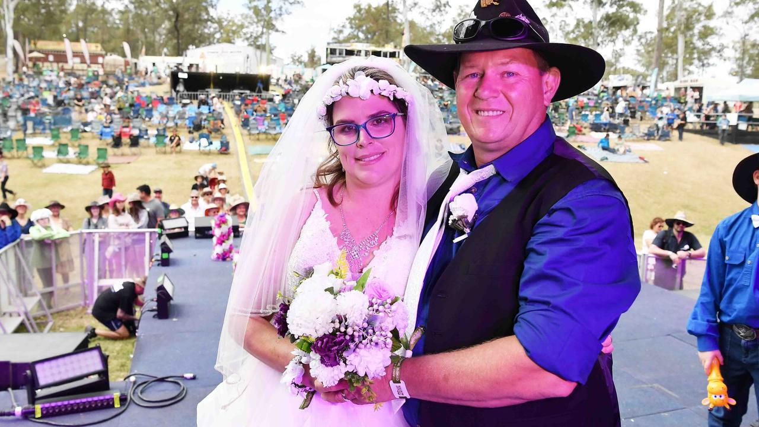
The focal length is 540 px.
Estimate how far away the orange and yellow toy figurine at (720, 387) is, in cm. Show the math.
Opposite edges: (714, 359), (733, 405)
Actual span ≈ 29.2 cm
Span in the image = √((733 − 714)² + (405 − 359)²) = 50 px
Distance from the camera = focal length × actual span ÷ span in the image = 540 × 29.2 ÷ 50 = 315.4 cm
